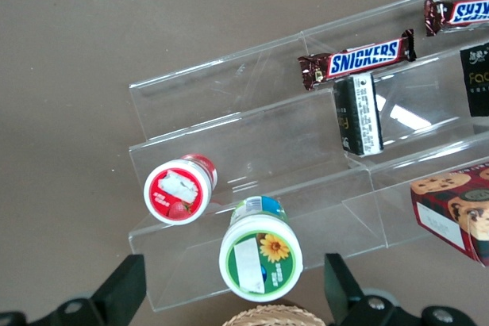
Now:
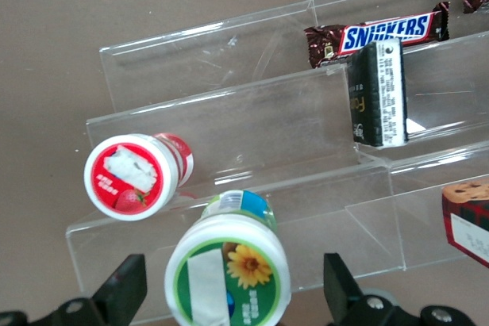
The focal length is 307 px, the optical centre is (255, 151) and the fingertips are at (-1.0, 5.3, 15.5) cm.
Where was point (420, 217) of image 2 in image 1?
[397, 206]
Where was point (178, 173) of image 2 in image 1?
[211, 186]
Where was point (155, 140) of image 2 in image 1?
[193, 164]
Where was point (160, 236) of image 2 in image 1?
[201, 235]
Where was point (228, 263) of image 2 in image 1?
[260, 247]
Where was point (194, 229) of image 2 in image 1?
[234, 226]
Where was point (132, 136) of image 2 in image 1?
[177, 162]
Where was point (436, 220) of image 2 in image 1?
[408, 207]
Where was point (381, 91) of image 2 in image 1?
[359, 113]
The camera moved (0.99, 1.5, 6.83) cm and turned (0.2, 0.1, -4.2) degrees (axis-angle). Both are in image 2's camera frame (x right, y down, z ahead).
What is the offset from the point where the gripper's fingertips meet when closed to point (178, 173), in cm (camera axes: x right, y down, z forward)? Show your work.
In image 1: (211, 186)
Lens distortion: small
Without the rotation = (211, 186) rotated by (-0.2, -0.1, 4.2) degrees = (208, 184)
Shift in x = 208 − 178 = 30 px
Pixels from centre = 208 − 255 = -47 px
Depth = (focal length × move right − pixels from centre × move ahead) ÷ shift = (307 × 0.99 − (-47) × 6.83) ÷ 30 = (303.93 − (-321.01)) ÷ 30 = 624.94 ÷ 30 = 20.8 cm
Right of the camera = (x − centre x) × depth ÷ focal length = (178 − 255) × 20.8 ÷ 307 = -5.2 cm
Down from the camera = (y − centre y) × depth ÷ focal length = (173 − 151) × 20.8 ÷ 307 = 1.5 cm
Offset = (right, down, depth) − fingertips = (-5.2, 1.5, 20.8) − (-1.0, 5.3, 15.5) = (-4.2, -3.8, 5.3) cm
If I closed now, would that point be between the fingertips? no
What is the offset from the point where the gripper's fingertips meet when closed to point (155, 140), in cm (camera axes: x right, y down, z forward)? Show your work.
In image 1: (193, 164)
Lens distortion: small
Without the rotation = (193, 164) rotated by (-0.2, -0.1, 4.2) degrees = (192, 160)
Shift in x = 192 − 155 = 37 px
Pixels from centre = 192 − 255 = -63 px
Depth = (focal length × move right − pixels from centre × move ahead) ÷ shift = (307 × 0.99 − (-63) × 6.83) ÷ 37 = (303.93 − (-430.29)) ÷ 37 = 734.22 ÷ 37 = 19.8 cm
Right of the camera = (x − centre x) × depth ÷ focal length = (155 − 255) × 19.8 ÷ 307 = -6.4 cm
Down from the camera = (y − centre y) × depth ÷ focal length = (140 − 151) × 19.8 ÷ 307 = -0.7 cm
Offset = (right, down, depth) − fingertips = (-6.4, -0.7, 19.8) − (-1.0, 5.3, 15.5) = (-5.4, -6.0, 4.3) cm
If I closed now, would that point be between the fingertips? no
